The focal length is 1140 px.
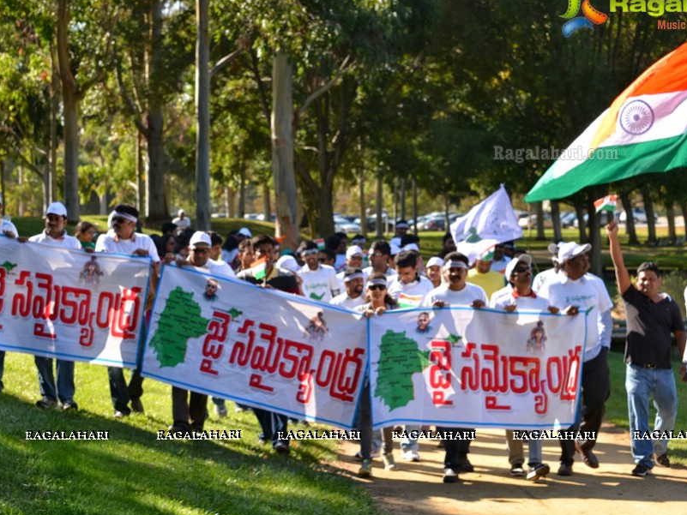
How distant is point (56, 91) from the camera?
32849mm

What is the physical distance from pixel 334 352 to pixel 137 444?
199cm

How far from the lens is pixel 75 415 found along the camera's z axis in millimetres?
10412

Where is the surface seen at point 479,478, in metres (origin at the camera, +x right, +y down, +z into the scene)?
(1.29, 2.10, 10.82)

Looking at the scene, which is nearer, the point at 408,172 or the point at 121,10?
the point at 121,10

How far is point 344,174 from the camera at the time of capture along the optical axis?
153 ft

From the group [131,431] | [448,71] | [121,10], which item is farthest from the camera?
[448,71]

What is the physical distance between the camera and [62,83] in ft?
95.5

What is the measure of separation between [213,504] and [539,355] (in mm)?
3625

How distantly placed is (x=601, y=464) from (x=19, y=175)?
63655 millimetres

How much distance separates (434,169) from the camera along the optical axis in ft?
132

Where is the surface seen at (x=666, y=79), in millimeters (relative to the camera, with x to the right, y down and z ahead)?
(2956, -1631, 10448)

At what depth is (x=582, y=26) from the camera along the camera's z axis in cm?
3106

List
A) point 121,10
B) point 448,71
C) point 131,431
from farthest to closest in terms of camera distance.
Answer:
point 448,71
point 121,10
point 131,431

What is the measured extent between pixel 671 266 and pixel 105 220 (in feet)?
65.2

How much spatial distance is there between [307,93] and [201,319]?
1032 inches

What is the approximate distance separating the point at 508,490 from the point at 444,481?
61 centimetres

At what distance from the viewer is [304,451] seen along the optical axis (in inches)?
449

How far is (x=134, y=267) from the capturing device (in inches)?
418

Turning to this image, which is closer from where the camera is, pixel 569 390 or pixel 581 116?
pixel 569 390

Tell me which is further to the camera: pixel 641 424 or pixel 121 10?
pixel 121 10

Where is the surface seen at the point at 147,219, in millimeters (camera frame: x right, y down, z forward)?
(-6488, -1247, 37504)

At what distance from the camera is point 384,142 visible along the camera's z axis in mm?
39584
